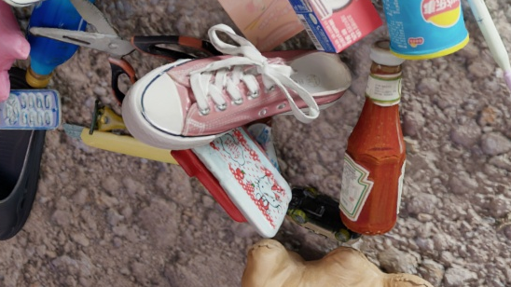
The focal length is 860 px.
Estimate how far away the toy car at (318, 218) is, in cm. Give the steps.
Edges: (289, 202), (359, 235)
Physical size across the line of sight: about 8.5 cm
Size in pixels = sqrt((359 - 289)^2 + (235 - 202)^2) = 77 px
Depth = focal length * physical size / size in pixels = 860 * 8.5 / 77 = 94.9 cm
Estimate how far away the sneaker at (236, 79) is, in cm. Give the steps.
Edges: (122, 117), (348, 68)
Physical size across the line of sight: about 22.3 cm
Size in pixels = sqrt((348 - 122)^2 + (117 - 68)^2) = 231 px
Depth = focal length * physical size / size in pixels = 860 * 22.3 / 231 = 83.0 cm
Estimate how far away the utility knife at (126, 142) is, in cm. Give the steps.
Edges: (65, 131), (171, 155)
Physical size across the line of sight: about 13.1 cm
Size in pixels = sqrt((171 - 65)^2 + (155 - 131)^2) = 109 px
Depth = focal length * physical size / size in pixels = 860 * 13.1 / 109 = 103.4 cm
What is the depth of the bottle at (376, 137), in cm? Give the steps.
Edges: (387, 41), (360, 234)
Physical size across the line of sight: about 20.0 cm
Size in pixels = sqrt((387 - 360)^2 + (234 - 41)^2) = 195 px
Depth = focal length * physical size / size in pixels = 860 * 20.0 / 195 = 88.2 cm
